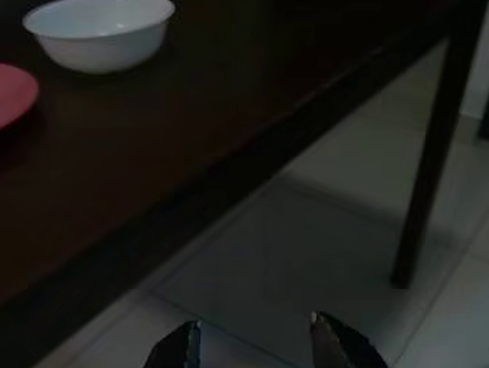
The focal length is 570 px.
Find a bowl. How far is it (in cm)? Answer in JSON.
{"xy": [108, 42], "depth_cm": 50.9}
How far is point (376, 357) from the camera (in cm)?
8.3
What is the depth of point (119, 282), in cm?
37.5
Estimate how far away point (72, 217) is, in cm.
35.7
